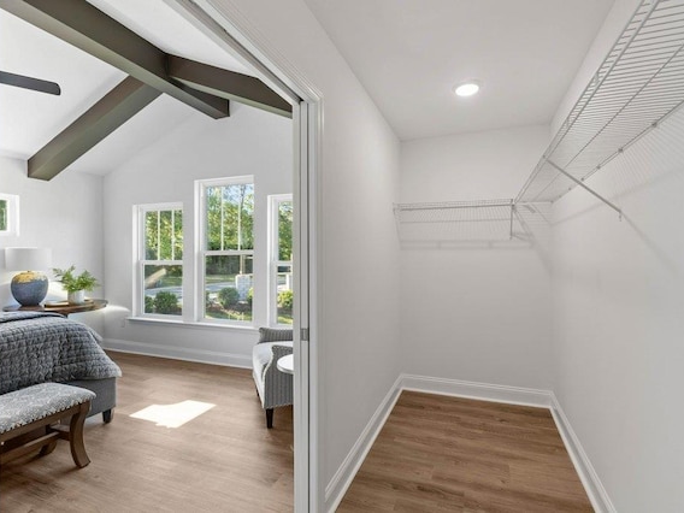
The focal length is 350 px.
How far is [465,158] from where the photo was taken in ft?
10.3

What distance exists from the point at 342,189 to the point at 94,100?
3.46m

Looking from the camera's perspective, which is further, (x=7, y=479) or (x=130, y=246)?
(x=130, y=246)

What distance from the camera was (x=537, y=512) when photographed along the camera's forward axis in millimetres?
1750

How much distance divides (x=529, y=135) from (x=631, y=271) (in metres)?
1.93

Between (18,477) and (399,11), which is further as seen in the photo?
(18,477)

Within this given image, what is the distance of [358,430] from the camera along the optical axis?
2.22 metres

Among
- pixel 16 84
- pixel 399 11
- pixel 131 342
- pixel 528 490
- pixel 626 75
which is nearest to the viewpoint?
pixel 626 75

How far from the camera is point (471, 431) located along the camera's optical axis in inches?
99.8

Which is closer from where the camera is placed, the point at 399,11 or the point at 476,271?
the point at 399,11

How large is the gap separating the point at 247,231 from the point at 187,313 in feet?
4.36

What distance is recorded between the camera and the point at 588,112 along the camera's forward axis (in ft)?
3.99

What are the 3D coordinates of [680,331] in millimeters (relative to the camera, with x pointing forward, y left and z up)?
(1079, -1097, -244)

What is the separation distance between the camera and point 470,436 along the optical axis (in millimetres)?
2468

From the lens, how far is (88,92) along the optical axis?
3.65m

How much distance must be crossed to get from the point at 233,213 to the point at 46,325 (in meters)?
2.21

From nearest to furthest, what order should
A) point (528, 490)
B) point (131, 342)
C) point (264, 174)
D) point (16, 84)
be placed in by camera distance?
point (528, 490) → point (16, 84) → point (264, 174) → point (131, 342)

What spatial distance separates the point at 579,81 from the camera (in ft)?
6.65

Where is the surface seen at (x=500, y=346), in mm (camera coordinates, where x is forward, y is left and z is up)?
(3035, -1415, -800)

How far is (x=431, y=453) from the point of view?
227cm

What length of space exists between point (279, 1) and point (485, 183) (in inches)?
91.6

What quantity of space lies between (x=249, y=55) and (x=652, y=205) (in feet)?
5.29

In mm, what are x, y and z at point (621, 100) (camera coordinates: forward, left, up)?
(1143, -953, 530)
